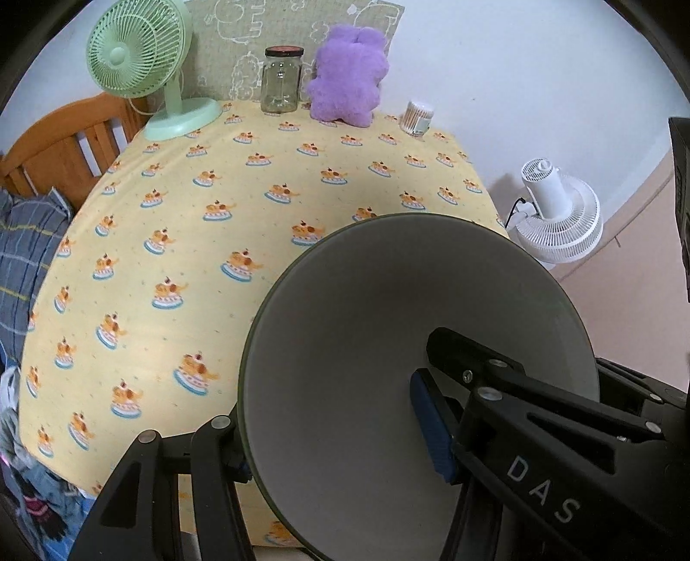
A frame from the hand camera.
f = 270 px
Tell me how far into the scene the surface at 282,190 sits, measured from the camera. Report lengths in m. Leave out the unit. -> 0.313
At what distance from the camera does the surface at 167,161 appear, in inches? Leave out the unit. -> 12.0
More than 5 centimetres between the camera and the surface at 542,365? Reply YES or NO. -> YES
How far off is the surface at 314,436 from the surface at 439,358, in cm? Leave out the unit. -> 6.4
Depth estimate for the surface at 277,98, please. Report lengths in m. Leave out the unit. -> 0.377
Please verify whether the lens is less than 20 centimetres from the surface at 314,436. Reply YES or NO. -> YES
